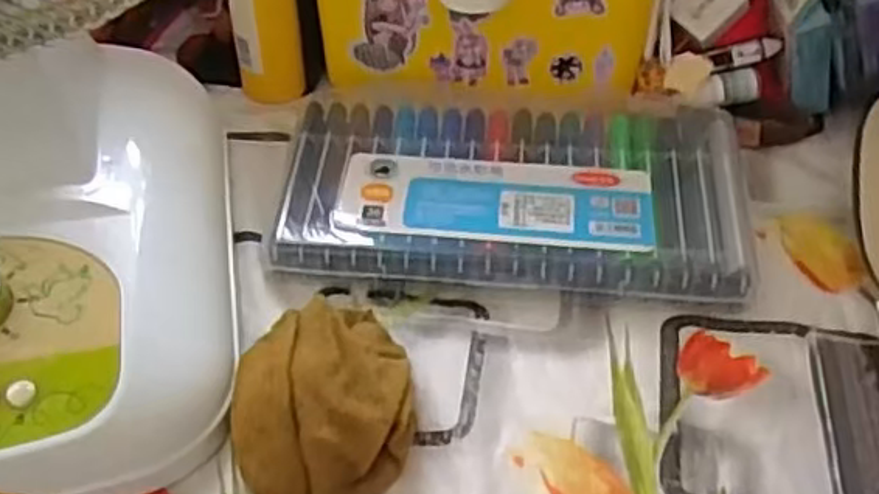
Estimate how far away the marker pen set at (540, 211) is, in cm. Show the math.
Edges: (287, 178), (749, 208)
Physical span ≈ 27.6 cm
Span in the image = √((749 − 287)² + (208 − 178)²) = 463 px
Focal length ≈ 930 px
Depth = focal length × physical span / span in the image = 930 × 27.6 / 463 = 55.4 cm
